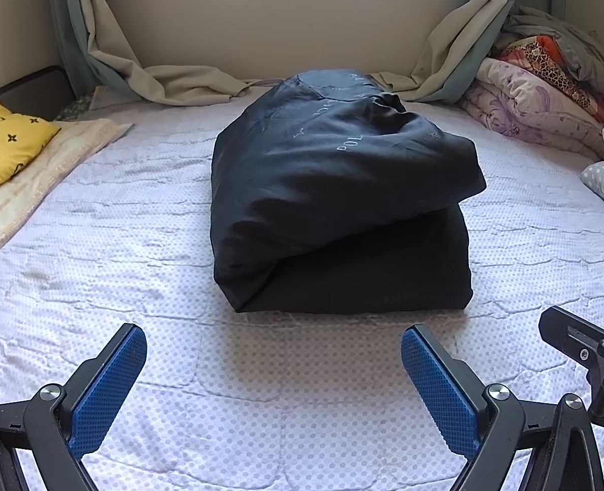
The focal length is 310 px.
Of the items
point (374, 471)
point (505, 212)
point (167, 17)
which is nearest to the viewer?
point (374, 471)

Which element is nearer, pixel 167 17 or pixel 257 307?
pixel 257 307

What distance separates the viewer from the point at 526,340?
237mm

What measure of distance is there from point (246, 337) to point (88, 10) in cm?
105.5

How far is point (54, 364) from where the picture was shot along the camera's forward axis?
0.206m

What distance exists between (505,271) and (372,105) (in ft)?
0.794

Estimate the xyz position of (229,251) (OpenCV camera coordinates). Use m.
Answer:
(-0.054, 0.005, 0.227)

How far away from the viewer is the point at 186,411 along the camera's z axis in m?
0.199

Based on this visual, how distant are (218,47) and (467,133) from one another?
0.812m

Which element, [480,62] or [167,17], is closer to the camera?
[480,62]

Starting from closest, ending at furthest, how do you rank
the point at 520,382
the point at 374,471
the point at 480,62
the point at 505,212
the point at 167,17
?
1. the point at 374,471
2. the point at 520,382
3. the point at 505,212
4. the point at 480,62
5. the point at 167,17

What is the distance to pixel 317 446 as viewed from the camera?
0.187m

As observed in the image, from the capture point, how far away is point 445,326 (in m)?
0.261

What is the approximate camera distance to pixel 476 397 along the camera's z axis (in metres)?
0.066

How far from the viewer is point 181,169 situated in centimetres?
51.3

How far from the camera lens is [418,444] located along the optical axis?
0.597 feet

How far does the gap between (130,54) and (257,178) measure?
924 millimetres

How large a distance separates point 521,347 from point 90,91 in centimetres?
137.5

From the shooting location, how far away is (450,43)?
0.764 meters

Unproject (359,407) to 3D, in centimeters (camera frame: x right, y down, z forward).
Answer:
(4.6, 12.2, 21.0)

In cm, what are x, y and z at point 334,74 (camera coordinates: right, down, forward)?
(4.7, -22.5, 36.7)

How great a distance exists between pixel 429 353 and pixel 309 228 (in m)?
0.150

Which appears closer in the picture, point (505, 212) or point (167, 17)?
point (505, 212)
